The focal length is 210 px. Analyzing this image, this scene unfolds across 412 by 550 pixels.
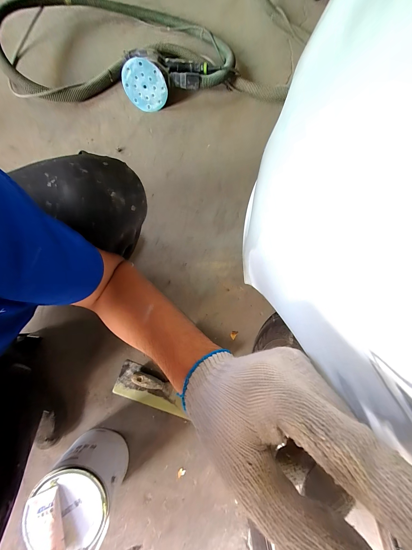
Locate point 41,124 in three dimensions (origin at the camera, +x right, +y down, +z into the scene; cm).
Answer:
(-55.7, -50.9, 70.6)

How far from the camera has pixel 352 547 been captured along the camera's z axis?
0.286 feet

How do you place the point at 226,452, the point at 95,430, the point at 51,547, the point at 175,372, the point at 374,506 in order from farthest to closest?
the point at 95,430 > the point at 51,547 > the point at 175,372 > the point at 226,452 > the point at 374,506

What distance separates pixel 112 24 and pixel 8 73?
48.1cm

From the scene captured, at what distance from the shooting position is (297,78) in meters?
0.229

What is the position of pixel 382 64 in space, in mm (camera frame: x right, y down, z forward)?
(199, -238, 235)

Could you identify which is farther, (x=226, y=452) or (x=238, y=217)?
(x=238, y=217)

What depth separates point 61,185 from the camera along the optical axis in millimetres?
241

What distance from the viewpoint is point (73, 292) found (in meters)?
0.244

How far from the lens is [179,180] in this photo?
0.745 m

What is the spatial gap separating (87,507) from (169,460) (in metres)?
0.209

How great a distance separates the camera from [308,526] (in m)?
0.092

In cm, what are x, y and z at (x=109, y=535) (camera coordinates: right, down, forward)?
(-24.3, 65.4, 54.1)

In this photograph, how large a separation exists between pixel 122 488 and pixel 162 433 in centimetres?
15.8

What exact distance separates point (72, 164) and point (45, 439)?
0.657 meters

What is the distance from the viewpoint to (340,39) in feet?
0.676

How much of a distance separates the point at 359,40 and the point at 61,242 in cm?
36.8

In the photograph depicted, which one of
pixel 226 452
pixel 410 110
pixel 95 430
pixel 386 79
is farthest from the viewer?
pixel 95 430

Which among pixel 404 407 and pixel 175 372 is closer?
pixel 404 407

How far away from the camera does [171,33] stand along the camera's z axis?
855mm

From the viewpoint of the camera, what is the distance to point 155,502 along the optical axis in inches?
22.14

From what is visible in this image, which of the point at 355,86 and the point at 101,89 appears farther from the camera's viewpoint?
the point at 101,89

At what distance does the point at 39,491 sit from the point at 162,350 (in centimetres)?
51.2
